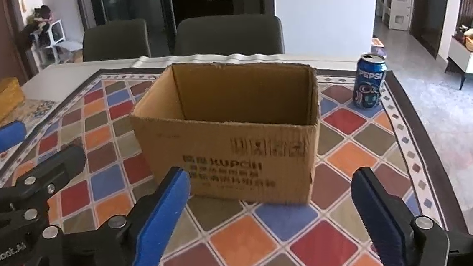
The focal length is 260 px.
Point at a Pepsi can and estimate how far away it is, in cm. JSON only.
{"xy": [370, 81], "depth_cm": 48.9}
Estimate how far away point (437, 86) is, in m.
1.972
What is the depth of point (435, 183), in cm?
34.4
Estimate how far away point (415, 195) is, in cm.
33.3
